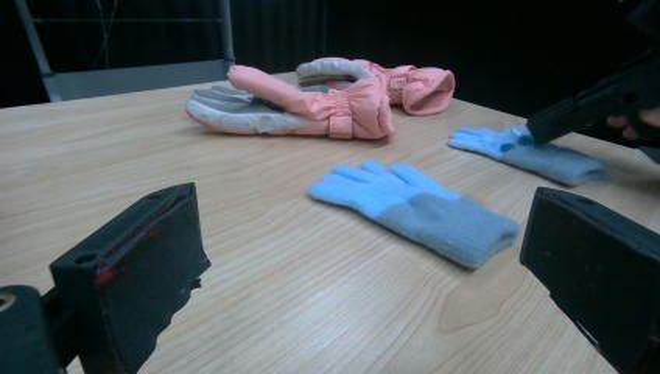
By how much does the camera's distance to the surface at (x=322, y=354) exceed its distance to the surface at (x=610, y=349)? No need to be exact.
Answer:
8 centimeters
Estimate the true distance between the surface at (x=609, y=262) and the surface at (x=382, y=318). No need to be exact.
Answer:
11 centimeters
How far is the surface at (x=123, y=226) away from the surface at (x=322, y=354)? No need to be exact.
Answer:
10 centimeters
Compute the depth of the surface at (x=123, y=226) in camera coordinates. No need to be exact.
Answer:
7 centimeters
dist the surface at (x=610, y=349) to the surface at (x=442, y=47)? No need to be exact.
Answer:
91 centimeters
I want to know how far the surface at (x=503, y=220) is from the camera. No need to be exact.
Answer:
20 centimeters
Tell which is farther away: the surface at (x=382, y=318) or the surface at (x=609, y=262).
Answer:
The surface at (x=382, y=318)
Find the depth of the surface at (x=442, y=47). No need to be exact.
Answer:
85 centimeters
